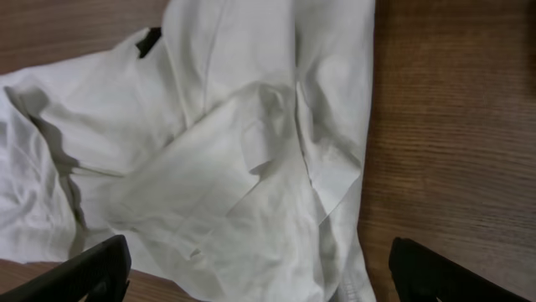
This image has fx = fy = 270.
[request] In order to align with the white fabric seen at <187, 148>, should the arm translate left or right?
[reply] Left.
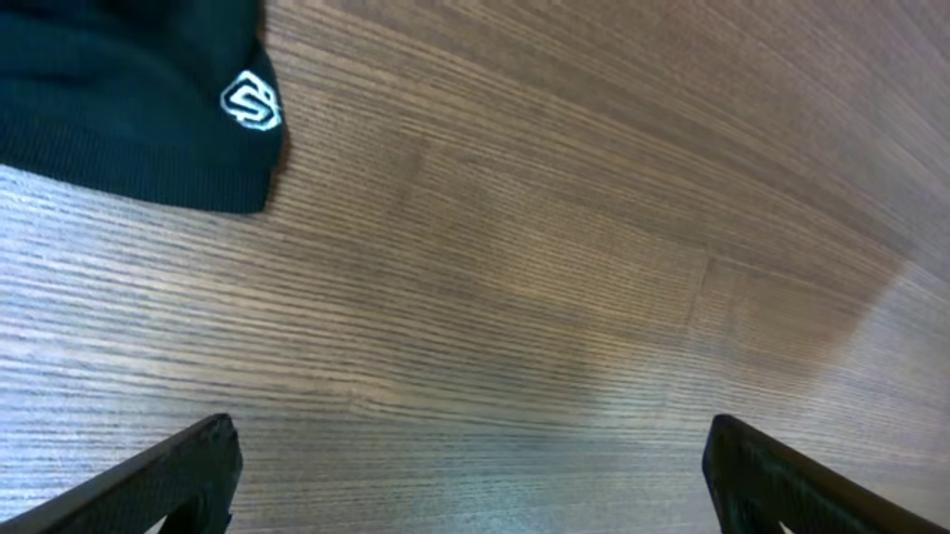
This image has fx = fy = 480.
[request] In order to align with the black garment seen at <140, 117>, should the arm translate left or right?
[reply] Left.
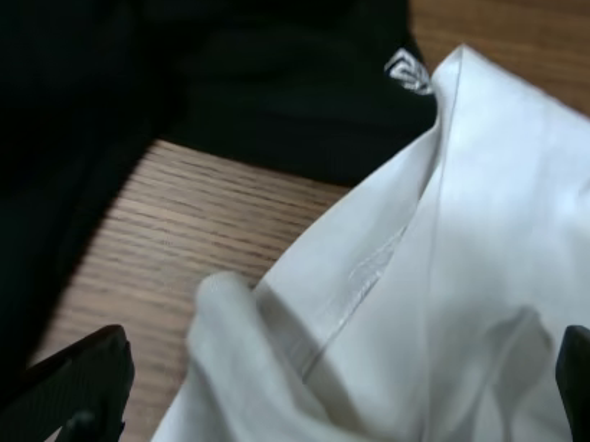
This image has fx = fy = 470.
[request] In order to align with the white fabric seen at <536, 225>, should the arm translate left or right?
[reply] Right.
